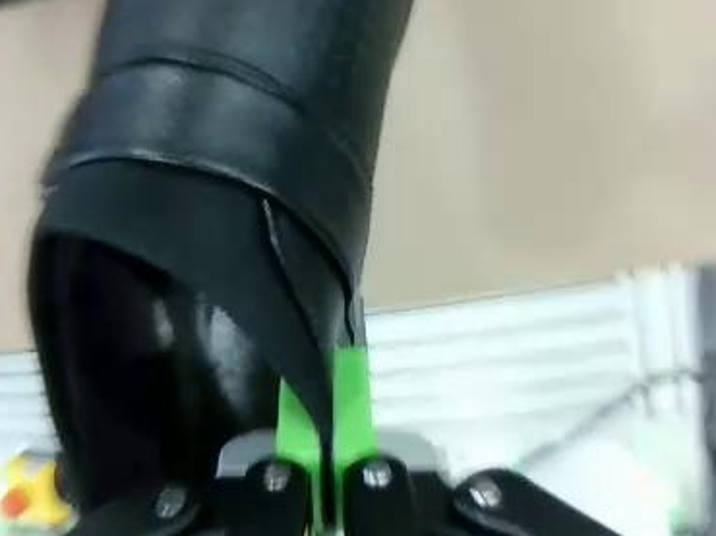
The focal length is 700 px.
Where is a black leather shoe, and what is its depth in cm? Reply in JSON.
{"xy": [204, 231], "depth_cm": 11.4}
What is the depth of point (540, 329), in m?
0.597
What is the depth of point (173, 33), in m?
0.131
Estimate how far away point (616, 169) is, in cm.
42.5
